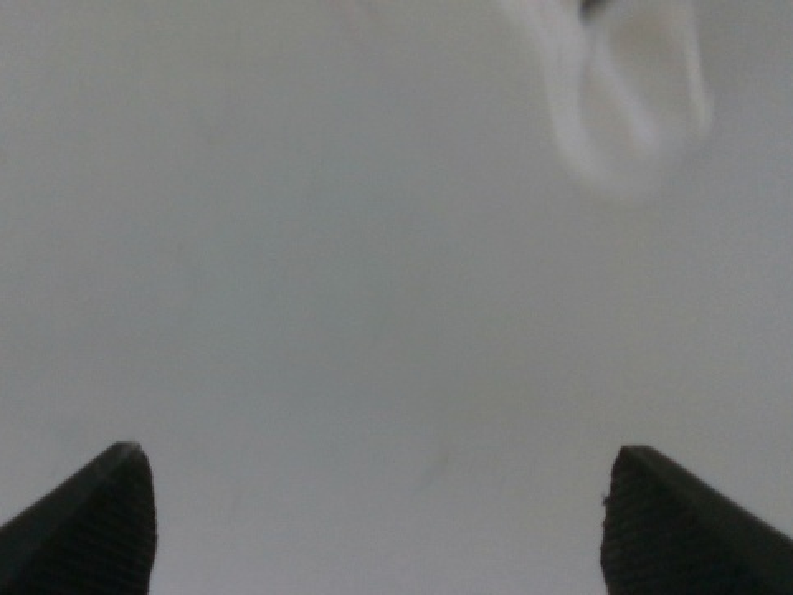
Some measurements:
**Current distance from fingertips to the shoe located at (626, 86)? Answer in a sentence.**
The gap from the gripper tips to the shoe located at (626, 86) is around 219 millimetres.

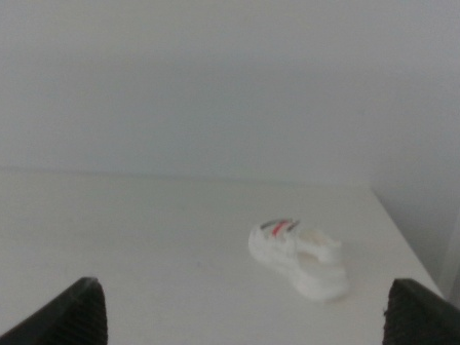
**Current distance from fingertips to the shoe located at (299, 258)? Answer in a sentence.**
The gap from the gripper tips to the shoe located at (299, 258) is around 326 millimetres.

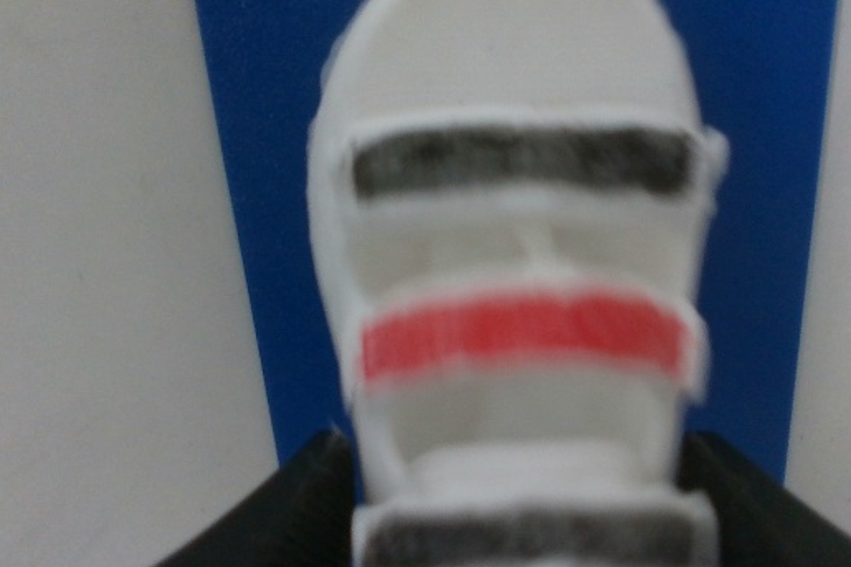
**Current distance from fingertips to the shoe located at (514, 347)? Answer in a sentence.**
The gap from the gripper tips to the shoe located at (514, 347) is around 42 millimetres.

